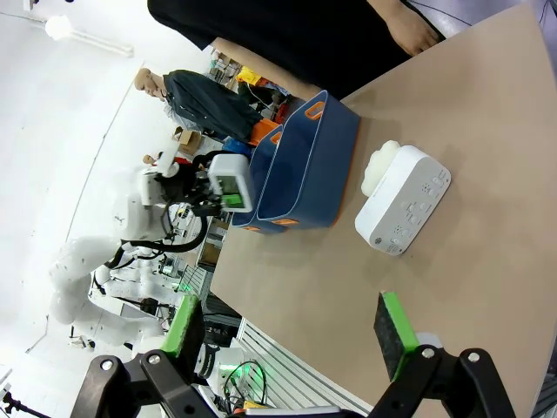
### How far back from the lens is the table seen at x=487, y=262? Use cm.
I'd estimate 28.5 centimetres.

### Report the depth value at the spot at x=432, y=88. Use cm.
Its depth is about 45.1 centimetres.

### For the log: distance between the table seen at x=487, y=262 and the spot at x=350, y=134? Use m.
Close to 0.400 metres.

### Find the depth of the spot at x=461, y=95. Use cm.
About 38.6 centimetres from the camera.

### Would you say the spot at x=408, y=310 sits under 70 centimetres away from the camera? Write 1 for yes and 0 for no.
1

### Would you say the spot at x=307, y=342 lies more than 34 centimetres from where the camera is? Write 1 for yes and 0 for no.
1

